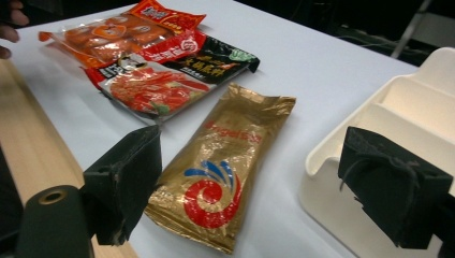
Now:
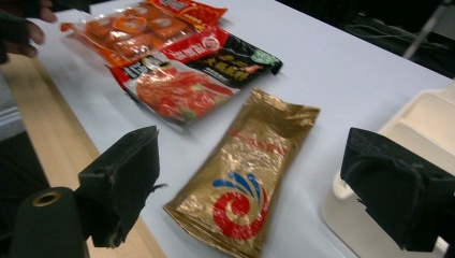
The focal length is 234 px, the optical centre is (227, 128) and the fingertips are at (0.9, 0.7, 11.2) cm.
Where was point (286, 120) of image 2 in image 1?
[262, 112]
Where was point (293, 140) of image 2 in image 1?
[268, 127]
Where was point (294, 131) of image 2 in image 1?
[269, 120]
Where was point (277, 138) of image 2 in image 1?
[251, 126]
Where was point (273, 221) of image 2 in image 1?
[247, 208]
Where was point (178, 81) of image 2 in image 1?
[154, 79]
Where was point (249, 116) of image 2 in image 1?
[224, 109]
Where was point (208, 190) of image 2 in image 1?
[179, 180]
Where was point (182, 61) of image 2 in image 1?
[159, 62]
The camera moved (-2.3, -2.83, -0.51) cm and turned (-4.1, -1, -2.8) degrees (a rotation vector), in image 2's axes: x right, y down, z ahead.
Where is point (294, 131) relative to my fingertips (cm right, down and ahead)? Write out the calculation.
In image 1: (269, 120)
Lens distortion: small
With the camera's turn undone = (269, 120) rotated by (4.1, 1, 2.8) degrees = (274, 105)
Parallax in y = 105 - 131 = -26 px
Pixels from centre = 105 - 128 = -23 px
Depth = (focal length · move down - pixels from centre · move ahead) / parallax = (234 · (-2.83) - (-23) · (-0.51)) / (-26) = (-662.22 - 11.73) / (-26) = -673.95 / (-26) = 25.9 cm
Right of the camera = (x - centre x) · depth / focal length = (294 - 227) · 25.9 / 234 = 7.4 cm
Down from the camera = (y - centre y) · depth / focal length = (131 - 128) · 25.9 / 234 = 0.3 cm
From the fingertips = (right, down, depth) - fingertips = (7.4, 0.3, 25.9) - (0.9, 0.7, 11.2) = (6.5, -0.4, 14.7) cm
Would closing now pinch that exact spot? no
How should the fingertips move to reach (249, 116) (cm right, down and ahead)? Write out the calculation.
In image 1: (224, 109)
Lens distortion: small
With the camera's turn undone = (224, 109) rotated by (4.1, 1, 2.8) degrees = (229, 92)
Parallax in y = 92 - 116 = -24 px
Pixels from centre = 92 - 128 = -36 px
Depth = (focal length · move down - pixels from centre · move ahead) / parallax = (234 · (-2.83) - (-36) · (-0.51)) / (-24) = (-662.22 - 18.36) / (-24) = -680.58 / (-24) = 28.4 cm
Right of the camera = (x - centre x) · depth / focal length = (249 - 227) · 28.4 / 234 = 2.7 cm
Down from the camera = (y - centre y) · depth / focal length = (116 - 128) · 28.4 / 234 = -1.5 cm
From the fingertips = (right, down, depth) - fingertips = (2.7, -1.5, 28.4) - (0.9, 0.7, 11.2) = (1.8, -2.2, 17.2) cm
Would closing now pinch that exact spot? no
